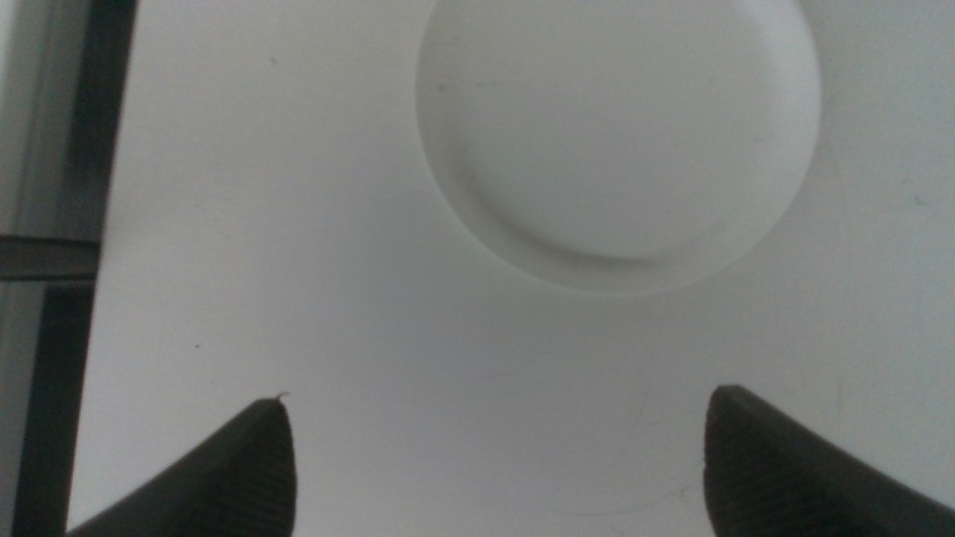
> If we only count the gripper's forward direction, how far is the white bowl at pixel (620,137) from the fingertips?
Approximately 8.4 inches
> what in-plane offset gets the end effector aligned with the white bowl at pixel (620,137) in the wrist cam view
Right 2.5 inches, then up 0.4 inches
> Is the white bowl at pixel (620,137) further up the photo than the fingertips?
Yes
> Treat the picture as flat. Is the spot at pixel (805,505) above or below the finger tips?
Below
